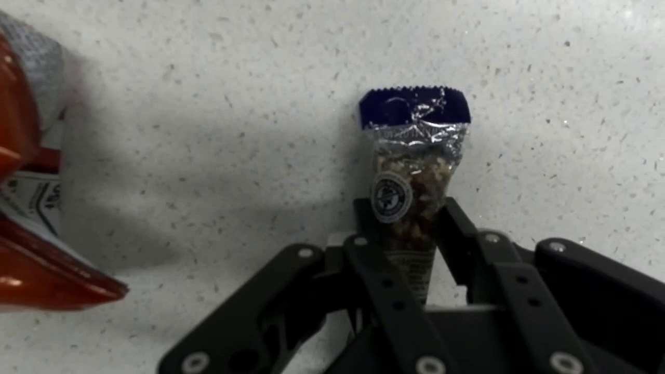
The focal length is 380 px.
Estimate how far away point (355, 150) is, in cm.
16.5
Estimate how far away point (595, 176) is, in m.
0.18
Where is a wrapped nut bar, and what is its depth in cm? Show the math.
Pixel: (415, 203)
Opposite edges: (411, 86), (430, 275)
Size in the image = √((430 − 411)² + (275 − 86)²) = 190 px
Physical size ≈ 7.6 cm
Distance from the camera = focal length × physical size ÷ size in the image = 380 × 7.6 ÷ 190 = 15.2 cm
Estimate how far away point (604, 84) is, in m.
0.16
